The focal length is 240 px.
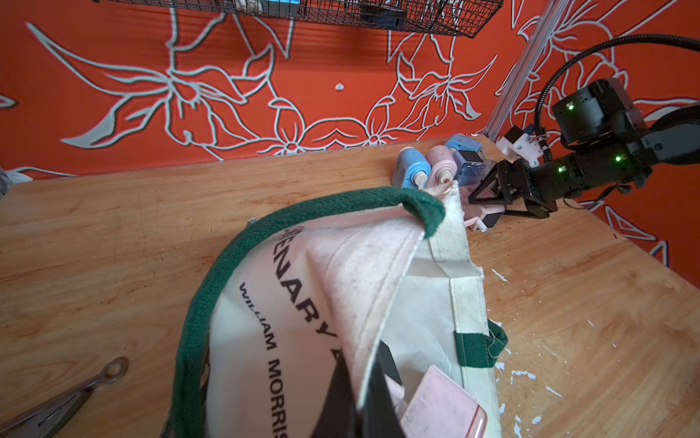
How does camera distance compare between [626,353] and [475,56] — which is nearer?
[626,353]

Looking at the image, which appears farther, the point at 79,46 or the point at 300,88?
the point at 300,88

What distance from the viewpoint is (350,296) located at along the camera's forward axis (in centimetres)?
8.8

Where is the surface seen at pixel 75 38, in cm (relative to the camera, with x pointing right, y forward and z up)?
(-40.7, 35.7, 23.8)

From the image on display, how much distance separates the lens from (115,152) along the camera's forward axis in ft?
1.498

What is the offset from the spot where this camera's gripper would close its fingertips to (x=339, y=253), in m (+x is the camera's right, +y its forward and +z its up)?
(-0.005, 0.004, 0.035)

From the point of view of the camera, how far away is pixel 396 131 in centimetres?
70.0

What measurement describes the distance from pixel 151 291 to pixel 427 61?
70.1 centimetres

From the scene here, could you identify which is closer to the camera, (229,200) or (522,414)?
(522,414)

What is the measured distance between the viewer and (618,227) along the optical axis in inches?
23.67

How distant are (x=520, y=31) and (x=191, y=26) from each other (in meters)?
0.797

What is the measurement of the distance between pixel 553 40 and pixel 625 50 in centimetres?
16.5

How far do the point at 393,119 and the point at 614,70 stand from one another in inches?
20.46

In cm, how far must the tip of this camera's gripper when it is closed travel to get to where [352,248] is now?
3.7

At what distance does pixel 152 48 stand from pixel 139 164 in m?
0.207

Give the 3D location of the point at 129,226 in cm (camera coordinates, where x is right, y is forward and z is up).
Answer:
(-35.1, 38.3, -2.2)

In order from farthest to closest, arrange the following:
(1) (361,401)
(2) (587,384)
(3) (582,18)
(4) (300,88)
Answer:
(3) (582,18) > (4) (300,88) > (2) (587,384) > (1) (361,401)

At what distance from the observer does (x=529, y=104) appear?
0.748 meters

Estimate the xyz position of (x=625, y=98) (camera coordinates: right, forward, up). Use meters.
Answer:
(0.332, 0.297, 0.129)

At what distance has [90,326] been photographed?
283mm

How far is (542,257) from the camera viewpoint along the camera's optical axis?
0.456 meters

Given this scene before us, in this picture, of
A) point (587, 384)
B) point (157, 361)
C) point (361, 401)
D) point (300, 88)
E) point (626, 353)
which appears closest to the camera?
point (361, 401)

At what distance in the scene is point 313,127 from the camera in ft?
1.939

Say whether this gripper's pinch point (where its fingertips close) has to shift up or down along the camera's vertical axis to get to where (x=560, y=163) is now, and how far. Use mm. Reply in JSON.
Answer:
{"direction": "up", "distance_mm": 115}

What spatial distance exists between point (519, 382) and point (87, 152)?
0.760m

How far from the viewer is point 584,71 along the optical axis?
2.036 ft

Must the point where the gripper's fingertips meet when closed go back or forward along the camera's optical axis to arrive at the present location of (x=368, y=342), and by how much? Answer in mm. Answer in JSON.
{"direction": "back", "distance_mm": 19}
